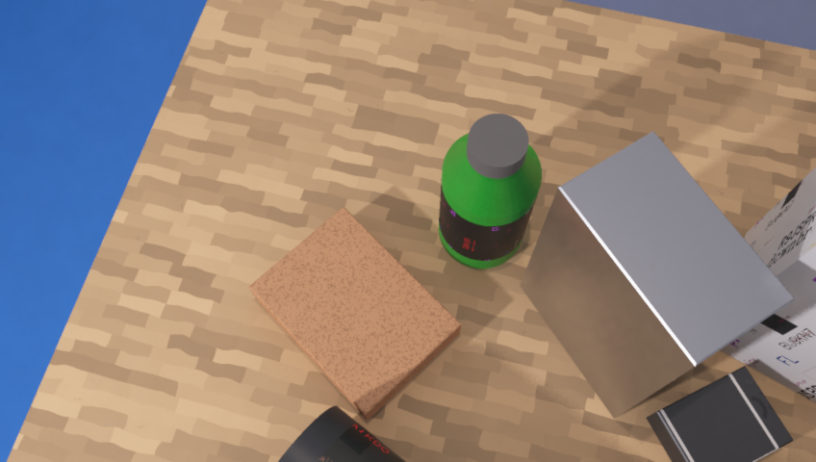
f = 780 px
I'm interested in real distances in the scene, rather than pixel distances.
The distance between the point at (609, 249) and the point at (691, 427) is 14.8 cm.
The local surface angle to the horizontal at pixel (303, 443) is 13 deg.
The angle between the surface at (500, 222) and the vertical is 0 deg.
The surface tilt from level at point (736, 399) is 0 deg.
